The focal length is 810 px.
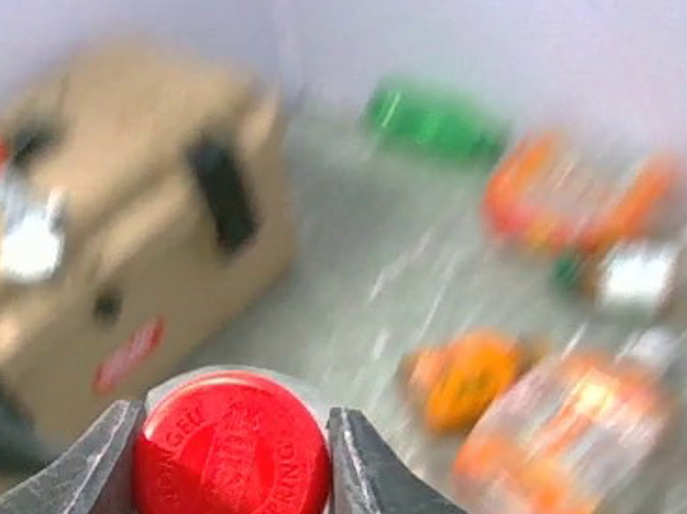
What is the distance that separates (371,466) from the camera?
10.8 centimetres

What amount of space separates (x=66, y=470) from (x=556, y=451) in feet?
1.613

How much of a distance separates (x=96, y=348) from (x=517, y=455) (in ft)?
1.114

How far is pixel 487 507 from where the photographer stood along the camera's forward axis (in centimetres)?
54.6

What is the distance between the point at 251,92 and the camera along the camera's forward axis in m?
0.690

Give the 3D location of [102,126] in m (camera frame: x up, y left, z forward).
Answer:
(0.109, 0.202, 0.674)

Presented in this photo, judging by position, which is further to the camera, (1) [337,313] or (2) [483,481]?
(1) [337,313]

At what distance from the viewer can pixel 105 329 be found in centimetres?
64.6

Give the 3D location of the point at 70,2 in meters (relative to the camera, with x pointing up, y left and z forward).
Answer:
(0.245, 0.264, 0.784)

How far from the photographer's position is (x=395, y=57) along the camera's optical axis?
916 mm

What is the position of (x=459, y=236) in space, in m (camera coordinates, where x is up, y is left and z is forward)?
(0.019, -0.112, 0.812)

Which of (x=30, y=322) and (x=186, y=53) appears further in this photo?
(x=186, y=53)

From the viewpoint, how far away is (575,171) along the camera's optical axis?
30.32 inches

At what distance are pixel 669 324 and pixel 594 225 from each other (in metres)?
0.103

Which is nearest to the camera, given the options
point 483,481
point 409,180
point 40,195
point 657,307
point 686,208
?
point 483,481

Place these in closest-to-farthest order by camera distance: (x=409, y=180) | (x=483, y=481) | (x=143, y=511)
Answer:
(x=143, y=511) → (x=483, y=481) → (x=409, y=180)

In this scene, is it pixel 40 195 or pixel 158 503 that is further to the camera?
pixel 40 195

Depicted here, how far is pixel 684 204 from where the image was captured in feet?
2.472

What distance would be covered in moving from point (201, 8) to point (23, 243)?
0.451 meters

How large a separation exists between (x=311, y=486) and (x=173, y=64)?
2.142 ft

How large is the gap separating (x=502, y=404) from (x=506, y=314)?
0.152 meters

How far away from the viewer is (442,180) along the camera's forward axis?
877mm

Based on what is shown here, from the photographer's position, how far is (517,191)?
0.753 m
